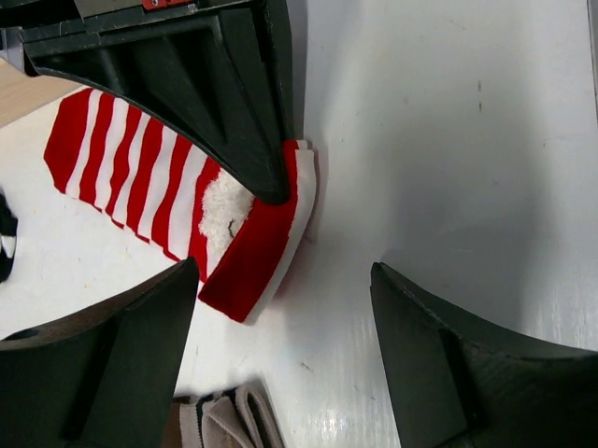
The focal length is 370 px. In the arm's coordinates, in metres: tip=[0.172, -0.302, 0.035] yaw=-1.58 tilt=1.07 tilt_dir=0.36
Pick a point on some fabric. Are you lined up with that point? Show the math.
Fabric: pixel (113, 158)
Going straight down, the gripper lands at: (315, 268)
Gap right in the picture: about -0.167 m
Gap up in the picture: about 0.073 m
Picture right, in the arm's axes = (cos(yaw), sin(yaw)) = (cos(-1.58), sin(-1.58)) = (-0.009, -1.000)
Picture up, in the arm's axes = (-sin(yaw), cos(yaw)) = (1.000, -0.009)
Move = gap right * picture right + gap up * picture up = -0.167 * (-0.009, -1.000) + 0.073 * (1.000, -0.009) = (0.075, 0.166) m
New position = tip + move = (0.172, -0.302) + (0.075, 0.166) = (0.247, -0.136) m
Distance to move = sqrt(0.075^2 + 0.166^2) = 0.182 m
Lined up (within 0.02 m)? 0.182 >= 0.02, so no
